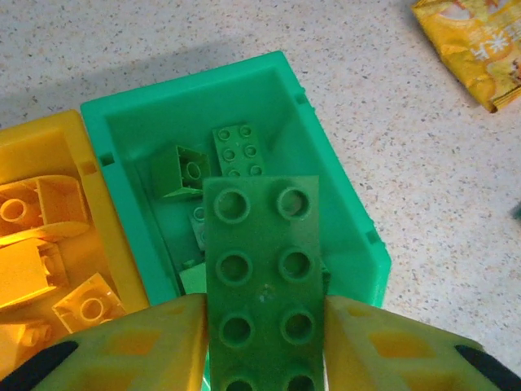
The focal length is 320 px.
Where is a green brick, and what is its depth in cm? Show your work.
Pixel: (238, 147)
Opposite edges: (218, 156), (259, 147)
Span in pixels = √((259 - 218)² + (156 - 147)²) = 42 px
Real span ≈ 3.1 cm
Depth = focal length × real span / span in pixels = 320 × 3.1 / 42 = 23.6 cm
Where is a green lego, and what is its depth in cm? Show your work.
Pixel: (264, 288)
Opposite edges: (206, 286), (321, 282)
Span in pixels = √((321 - 206)² + (286 - 282)²) = 115 px
Real span ≈ 3.0 cm
Depth = focal length × real span / span in pixels = 320 × 3.0 / 115 = 8.3 cm
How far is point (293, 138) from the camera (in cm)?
20.1
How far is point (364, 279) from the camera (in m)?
0.184
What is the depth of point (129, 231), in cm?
15.1
